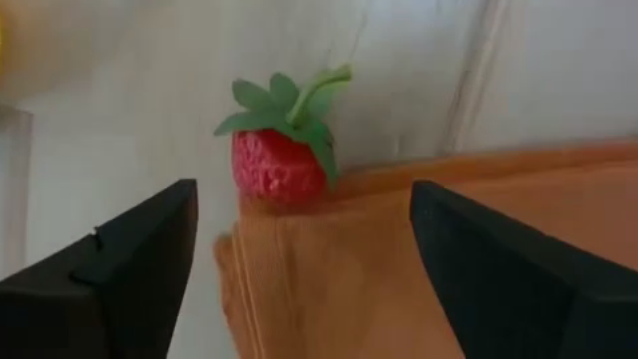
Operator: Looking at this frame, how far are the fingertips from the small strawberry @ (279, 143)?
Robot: 0.019 m
